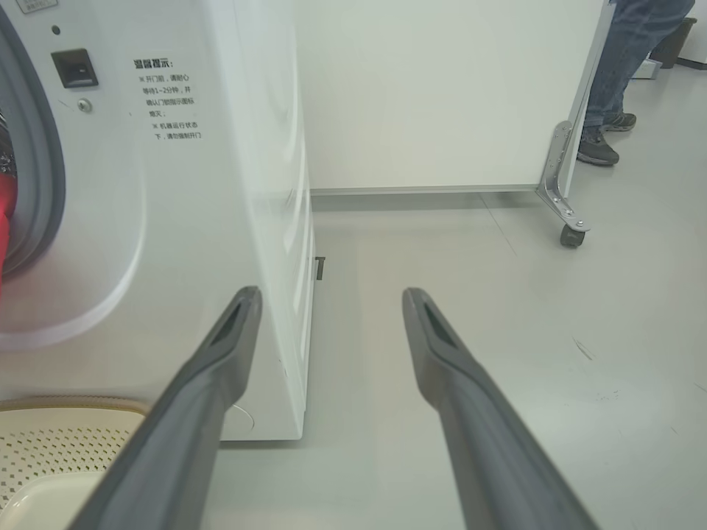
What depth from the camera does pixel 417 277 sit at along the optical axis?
69.9cm

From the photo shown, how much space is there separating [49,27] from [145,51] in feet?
0.19

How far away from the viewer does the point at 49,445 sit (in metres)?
0.36

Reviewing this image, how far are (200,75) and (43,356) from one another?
11.90 inches

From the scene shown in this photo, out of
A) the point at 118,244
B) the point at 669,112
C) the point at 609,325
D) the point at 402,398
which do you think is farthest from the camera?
the point at 669,112

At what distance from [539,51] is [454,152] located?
0.23m

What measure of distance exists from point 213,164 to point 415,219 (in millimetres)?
698

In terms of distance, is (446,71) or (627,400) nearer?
(627,400)

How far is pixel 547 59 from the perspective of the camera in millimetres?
694

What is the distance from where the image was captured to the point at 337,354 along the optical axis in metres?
0.55

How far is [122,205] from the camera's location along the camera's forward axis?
23.0 centimetres

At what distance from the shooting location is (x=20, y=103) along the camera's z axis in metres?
0.18

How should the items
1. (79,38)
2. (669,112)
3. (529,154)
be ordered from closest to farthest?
(79,38)
(529,154)
(669,112)

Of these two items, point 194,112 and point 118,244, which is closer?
point 194,112

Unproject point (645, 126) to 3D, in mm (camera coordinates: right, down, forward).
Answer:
(1055, -503, 1389)

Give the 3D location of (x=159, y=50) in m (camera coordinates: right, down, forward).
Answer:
(-0.094, -0.105, 0.166)

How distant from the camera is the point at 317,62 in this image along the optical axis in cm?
66.7

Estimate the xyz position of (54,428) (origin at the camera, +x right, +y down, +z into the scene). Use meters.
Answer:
(-0.315, 0.173, 0.347)

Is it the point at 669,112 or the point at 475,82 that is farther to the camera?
the point at 669,112

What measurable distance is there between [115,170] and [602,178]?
1.16 metres

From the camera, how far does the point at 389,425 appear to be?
18.35 inches

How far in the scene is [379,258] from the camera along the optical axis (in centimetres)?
74.2

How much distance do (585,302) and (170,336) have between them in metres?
0.65
